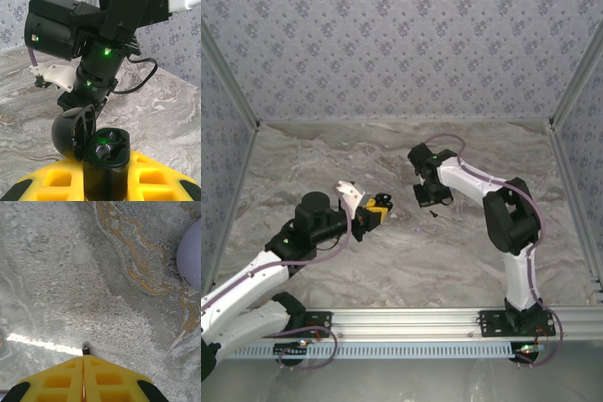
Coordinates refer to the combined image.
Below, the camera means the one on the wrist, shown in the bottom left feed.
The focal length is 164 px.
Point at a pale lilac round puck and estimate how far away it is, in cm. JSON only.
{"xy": [198, 251], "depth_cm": 9.3}
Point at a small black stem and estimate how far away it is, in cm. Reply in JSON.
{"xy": [85, 350], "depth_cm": 12.9}
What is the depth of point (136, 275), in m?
0.114
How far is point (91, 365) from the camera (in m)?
0.078
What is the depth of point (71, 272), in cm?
11.3
